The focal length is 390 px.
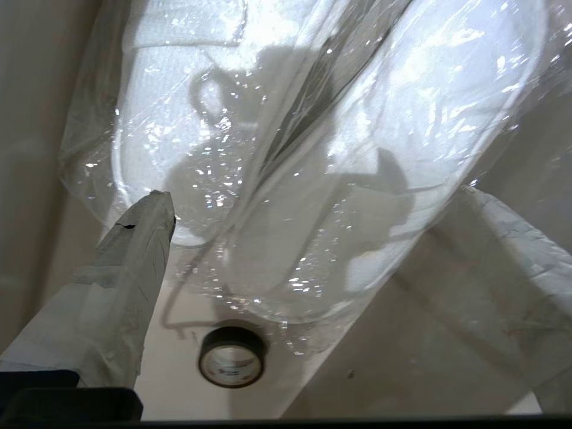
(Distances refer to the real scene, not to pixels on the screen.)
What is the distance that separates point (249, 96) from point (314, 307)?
15.7 centimetres

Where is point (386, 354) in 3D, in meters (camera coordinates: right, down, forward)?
(0.093, 0.129, 0.356)

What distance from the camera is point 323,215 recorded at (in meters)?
0.266

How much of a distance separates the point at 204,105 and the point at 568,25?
0.771 ft

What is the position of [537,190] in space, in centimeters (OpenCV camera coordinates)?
(18.0, -1.7, 27.7)

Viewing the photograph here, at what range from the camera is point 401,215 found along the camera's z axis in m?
0.258

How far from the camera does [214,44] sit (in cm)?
21.1

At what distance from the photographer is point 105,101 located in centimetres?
26.5

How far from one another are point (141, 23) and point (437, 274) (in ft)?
0.911

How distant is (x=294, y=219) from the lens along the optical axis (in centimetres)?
27.0

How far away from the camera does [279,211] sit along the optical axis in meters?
0.270

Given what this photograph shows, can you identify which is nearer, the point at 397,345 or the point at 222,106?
the point at 222,106

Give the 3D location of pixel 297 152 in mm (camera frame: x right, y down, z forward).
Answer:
(7, -40, 252)

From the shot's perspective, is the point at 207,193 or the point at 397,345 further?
the point at 397,345

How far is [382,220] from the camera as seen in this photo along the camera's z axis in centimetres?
26.0

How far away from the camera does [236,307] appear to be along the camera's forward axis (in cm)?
36.2

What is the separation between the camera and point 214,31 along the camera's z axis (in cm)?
20.9

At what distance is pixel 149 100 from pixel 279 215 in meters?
0.111

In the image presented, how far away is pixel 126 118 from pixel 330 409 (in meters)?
0.342

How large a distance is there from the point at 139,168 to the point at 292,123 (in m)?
0.100
